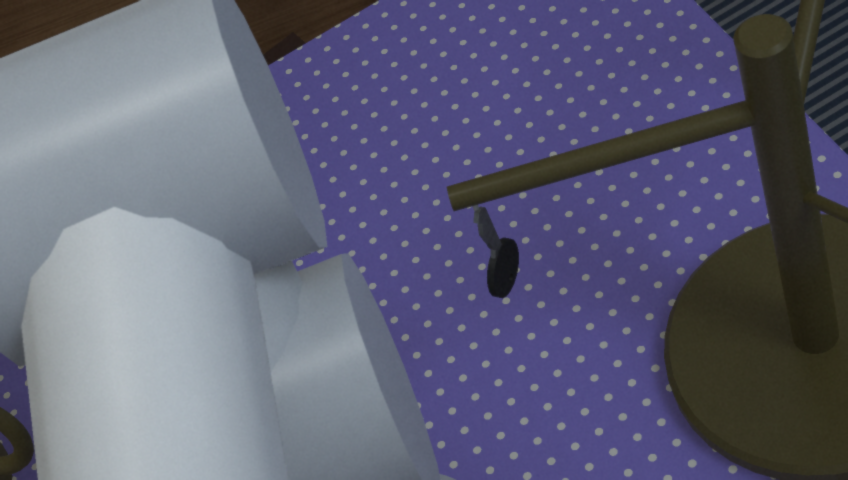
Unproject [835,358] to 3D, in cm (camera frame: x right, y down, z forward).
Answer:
(19.0, 5.5, 75.4)

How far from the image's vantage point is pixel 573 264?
84.4cm

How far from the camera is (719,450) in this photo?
752 millimetres

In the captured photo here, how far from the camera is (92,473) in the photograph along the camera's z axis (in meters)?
0.478

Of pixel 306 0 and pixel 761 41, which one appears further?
pixel 306 0

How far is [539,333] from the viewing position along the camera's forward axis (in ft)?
2.707

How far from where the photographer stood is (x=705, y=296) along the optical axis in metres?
0.793

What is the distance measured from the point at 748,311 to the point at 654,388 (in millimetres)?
58

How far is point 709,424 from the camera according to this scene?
753 millimetres

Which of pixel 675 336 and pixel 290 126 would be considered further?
pixel 675 336

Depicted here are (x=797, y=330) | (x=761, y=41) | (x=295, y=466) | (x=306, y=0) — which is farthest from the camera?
(x=306, y=0)

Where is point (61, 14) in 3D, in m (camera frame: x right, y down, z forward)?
(-0.434, -0.270, 1.956)

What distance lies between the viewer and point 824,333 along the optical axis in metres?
0.746

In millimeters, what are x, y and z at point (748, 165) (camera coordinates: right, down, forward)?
(168, -39, 849)

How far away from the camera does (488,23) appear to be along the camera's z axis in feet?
3.152

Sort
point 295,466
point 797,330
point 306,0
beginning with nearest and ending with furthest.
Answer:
point 295,466 → point 797,330 → point 306,0

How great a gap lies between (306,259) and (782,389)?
0.908ft

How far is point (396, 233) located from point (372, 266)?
2.4cm

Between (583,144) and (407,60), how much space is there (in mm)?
133

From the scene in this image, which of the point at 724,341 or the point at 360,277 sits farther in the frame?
the point at 724,341

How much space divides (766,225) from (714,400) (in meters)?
0.101

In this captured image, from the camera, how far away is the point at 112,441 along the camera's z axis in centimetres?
48.0
